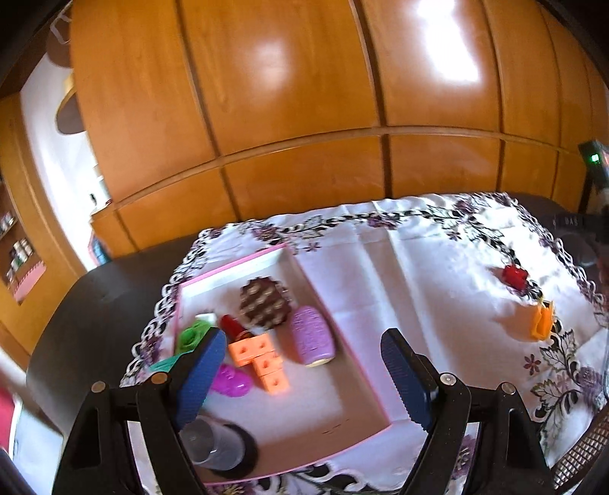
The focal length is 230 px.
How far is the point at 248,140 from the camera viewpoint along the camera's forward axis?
1.478ft

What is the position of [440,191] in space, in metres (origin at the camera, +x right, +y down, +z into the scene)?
(0.363, -0.198, 0.519)

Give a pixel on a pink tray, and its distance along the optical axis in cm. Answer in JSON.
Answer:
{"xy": [365, 384], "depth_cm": 18.0}

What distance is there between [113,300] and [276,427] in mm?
490

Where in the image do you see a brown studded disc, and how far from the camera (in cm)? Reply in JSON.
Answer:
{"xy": [262, 302], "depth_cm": 25.4}

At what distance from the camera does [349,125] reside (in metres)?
0.432

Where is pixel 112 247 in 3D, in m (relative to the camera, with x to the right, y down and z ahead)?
(-0.674, -0.067, 0.627)

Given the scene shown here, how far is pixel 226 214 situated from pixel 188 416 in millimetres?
555

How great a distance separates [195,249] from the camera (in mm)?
477

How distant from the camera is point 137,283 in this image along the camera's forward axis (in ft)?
1.464

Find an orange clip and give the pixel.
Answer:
(542, 323)

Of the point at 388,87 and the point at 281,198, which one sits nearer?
the point at 388,87

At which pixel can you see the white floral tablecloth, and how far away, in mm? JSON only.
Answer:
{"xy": [418, 266], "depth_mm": 315}

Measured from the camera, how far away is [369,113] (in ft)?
1.355

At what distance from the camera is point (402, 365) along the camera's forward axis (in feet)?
0.273

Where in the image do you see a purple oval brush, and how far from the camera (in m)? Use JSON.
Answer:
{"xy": [312, 334], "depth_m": 0.224}

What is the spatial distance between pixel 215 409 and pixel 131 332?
246 mm

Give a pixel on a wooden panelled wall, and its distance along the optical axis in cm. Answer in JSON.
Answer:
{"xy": [305, 114], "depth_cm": 41.6}

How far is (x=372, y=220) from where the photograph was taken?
42.9 cm

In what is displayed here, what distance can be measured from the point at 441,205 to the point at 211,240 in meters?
0.510

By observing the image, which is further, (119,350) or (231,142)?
(231,142)

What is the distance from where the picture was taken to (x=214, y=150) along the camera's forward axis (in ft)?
1.507
